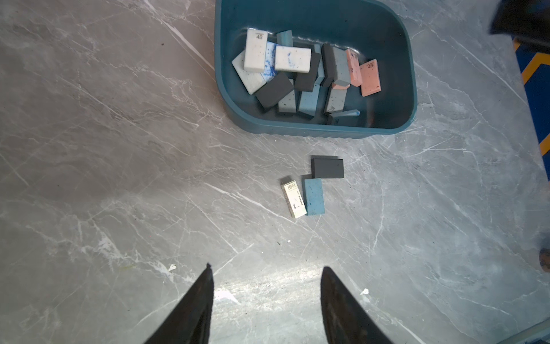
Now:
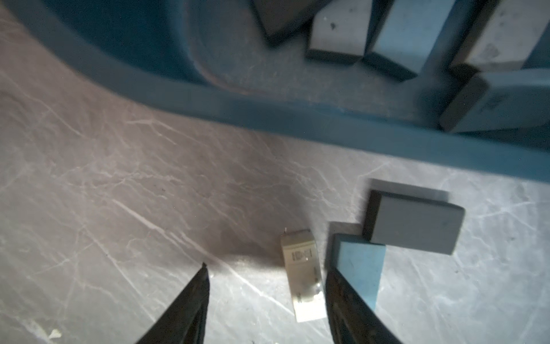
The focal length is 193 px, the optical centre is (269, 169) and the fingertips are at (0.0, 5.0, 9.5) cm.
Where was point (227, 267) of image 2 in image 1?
[260, 205]
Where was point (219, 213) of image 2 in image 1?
[253, 180]
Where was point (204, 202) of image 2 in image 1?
[246, 176]
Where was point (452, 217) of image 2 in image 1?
[339, 162]
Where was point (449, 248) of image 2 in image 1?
[342, 175]
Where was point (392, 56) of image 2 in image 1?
[305, 111]
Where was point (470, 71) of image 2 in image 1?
[328, 113]
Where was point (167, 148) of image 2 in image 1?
[227, 155]
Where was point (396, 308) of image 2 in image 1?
[333, 209]
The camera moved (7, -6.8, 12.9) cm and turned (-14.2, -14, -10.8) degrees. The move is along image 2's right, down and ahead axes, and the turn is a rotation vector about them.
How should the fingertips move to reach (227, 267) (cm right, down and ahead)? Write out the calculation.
Match in image 1: (260, 205)
Lens distortion: small
Corrected for the turn = (260, 205) rotated by (14.2, 14, 10.8) degrees = (305, 159)
Disparity in y = 159 - 267 = -108 px
Pixels from centre = 159 - 169 = -10 px
Depth = (focal length · move down - pixels from centre · move ahead) / disparity = (193 · (-6.8) - (-10) · 12.9) / (-108) = (-1312.4 - (-129)) / (-108) = -1183.4 / (-108) = 11.0 cm
Right of the camera ≈ -2.4 cm
Down from the camera ≈ 5.2 cm
From the fingertips = (right, down, depth) - fingertips = (-2.4, 5.2, 11.0) - (0.0, 5.0, 9.5) = (-2.4, 0.2, 1.5) cm
Would closing now pinch that exact spot? maybe
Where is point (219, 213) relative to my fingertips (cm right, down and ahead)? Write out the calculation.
Match in image 1: (253, 180)
Lens distortion: small
Corrected for the turn = (253, 180) rotated by (14.2, 14, 10.8) degrees = (303, 133)
Disparity in x = 303 - 219 = 84 px
Pixels from centre = 303 - 269 = 34 px
Depth = (focal length · move right - pixels from centre · move ahead) / disparity = (193 · 7 - 34 · 12.9) / 84 = (1351 - 438.6) / 84 = 912.4 / 84 = 10.9 cm
Right of the camera ≈ -2.8 cm
Down from the camera ≈ 2.3 cm
From the fingertips = (right, down, depth) - fingertips = (-2.8, 2.3, 10.9) - (0.0, 5.0, 9.5) = (-2.8, -2.7, 1.4) cm
Would closing now pinch that exact spot? no
